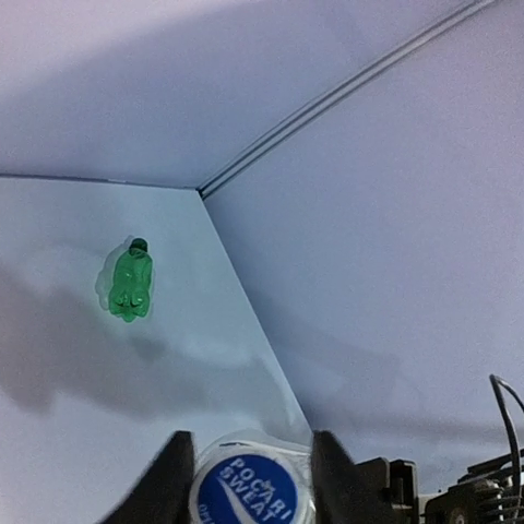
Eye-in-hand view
Which direction should the green bottle @ <129, 295> be pushed, toward the camera or away from the camera, so it ends up the same distance from the lens as the blue-white label @ <248, 488>?
(A) away from the camera (B) toward the camera
B
To move the blue-white label @ <248, 488> onto the spot of the green bottle @ <129, 295> by the shortest path, which way does it go in the image, right or left?
(A) right (B) left
B
Using a heat-style depth colormap where near is light and far is dark, would the blue-white label @ <248, 488> or the green bottle @ <129, 295> be the lighter patch? Choose the blue-white label @ <248, 488> or the green bottle @ <129, 295>.
(A) the green bottle (B) the blue-white label
B
If the green bottle @ <129, 295> were moved to the other side of the blue-white label @ <248, 488>, which way would it travel in the picture, left or right?
(A) right (B) left
A
